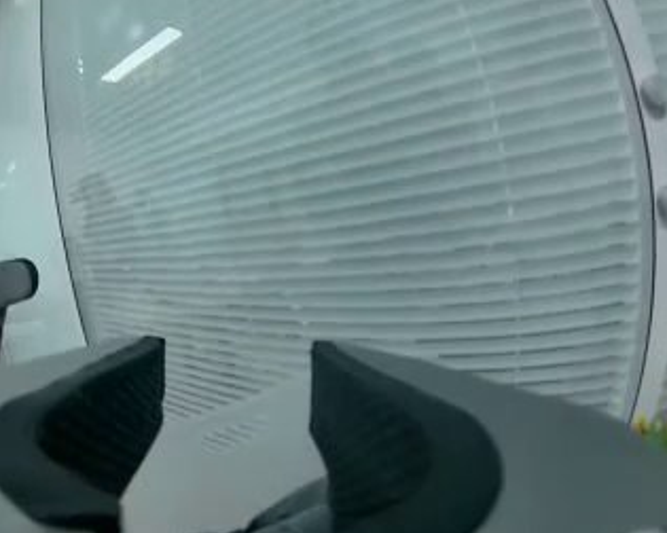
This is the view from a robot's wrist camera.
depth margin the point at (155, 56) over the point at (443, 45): 0.106 m.
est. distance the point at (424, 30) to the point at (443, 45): 0.028 m.
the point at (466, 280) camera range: 0.396 m.
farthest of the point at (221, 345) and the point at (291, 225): The point at (221, 345).
